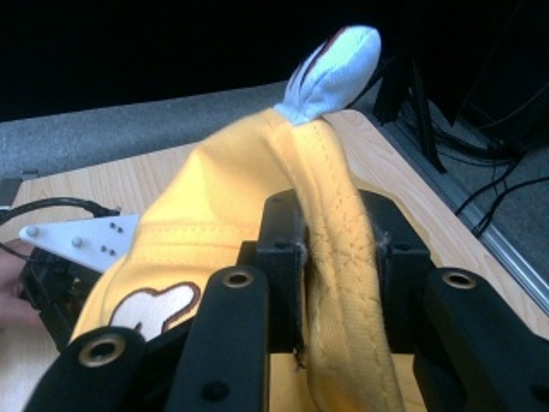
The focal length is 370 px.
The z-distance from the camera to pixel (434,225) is 47.5 cm.
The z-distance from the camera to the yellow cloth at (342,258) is 8.1 cm.
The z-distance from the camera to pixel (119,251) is 28.6 cm.
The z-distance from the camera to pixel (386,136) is 153.8 cm.
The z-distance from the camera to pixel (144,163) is 51.0 cm.
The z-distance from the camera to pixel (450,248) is 45.4 cm.
